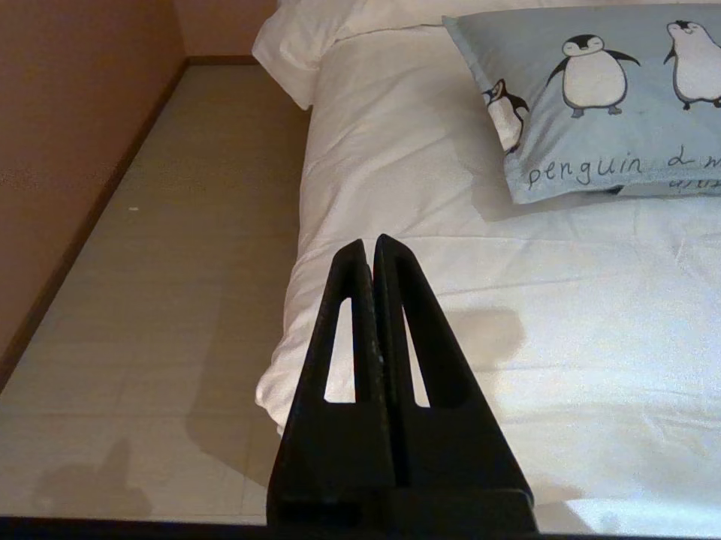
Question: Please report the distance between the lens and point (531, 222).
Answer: 20.9 inches.

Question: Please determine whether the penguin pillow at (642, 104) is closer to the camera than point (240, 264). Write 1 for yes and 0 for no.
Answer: 1

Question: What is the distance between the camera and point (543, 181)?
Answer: 19.4 inches.

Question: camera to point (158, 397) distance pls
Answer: 39.8 inches.

